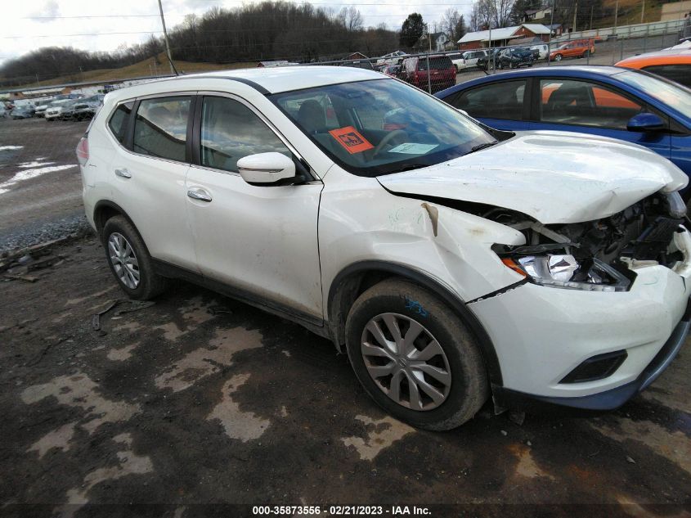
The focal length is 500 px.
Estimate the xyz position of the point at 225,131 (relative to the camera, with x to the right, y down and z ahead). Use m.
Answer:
(-0.77, -0.81, 3.21)

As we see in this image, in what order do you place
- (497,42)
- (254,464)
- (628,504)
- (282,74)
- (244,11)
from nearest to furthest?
(628,504)
(254,464)
(282,74)
(244,11)
(497,42)

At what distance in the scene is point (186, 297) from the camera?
443 centimetres

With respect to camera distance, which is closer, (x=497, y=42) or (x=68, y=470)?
(x=68, y=470)

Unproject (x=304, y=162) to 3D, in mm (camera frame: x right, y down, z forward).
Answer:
(-223, -525, 2740)

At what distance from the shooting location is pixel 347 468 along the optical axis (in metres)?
2.36

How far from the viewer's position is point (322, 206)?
261 cm

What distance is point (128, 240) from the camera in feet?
13.3

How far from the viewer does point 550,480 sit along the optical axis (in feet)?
7.20

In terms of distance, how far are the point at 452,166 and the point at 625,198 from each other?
0.80 meters

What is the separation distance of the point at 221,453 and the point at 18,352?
217 centimetres

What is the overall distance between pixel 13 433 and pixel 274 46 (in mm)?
42900

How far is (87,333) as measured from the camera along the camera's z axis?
390 cm

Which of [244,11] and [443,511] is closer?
[443,511]

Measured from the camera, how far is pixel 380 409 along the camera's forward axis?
274 cm

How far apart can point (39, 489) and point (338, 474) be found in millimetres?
1426

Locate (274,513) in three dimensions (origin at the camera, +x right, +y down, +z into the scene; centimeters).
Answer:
(-31, 110, 217)

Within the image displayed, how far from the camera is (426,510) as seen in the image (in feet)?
6.91

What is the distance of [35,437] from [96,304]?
1797mm

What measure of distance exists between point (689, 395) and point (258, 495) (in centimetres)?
226

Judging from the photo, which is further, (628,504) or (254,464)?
(254,464)

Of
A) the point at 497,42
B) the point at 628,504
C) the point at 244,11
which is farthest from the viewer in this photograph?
the point at 497,42

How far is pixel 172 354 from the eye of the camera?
3.49 m
